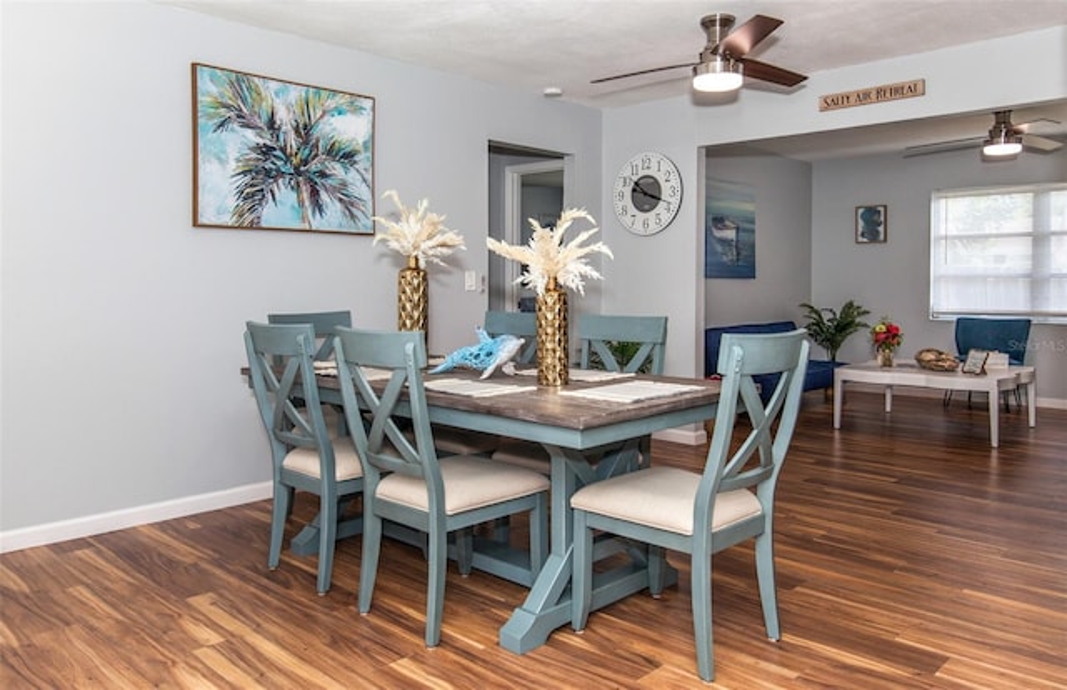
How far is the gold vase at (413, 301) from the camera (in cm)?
367.4
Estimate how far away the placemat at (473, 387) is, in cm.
284.8
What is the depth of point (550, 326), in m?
2.945
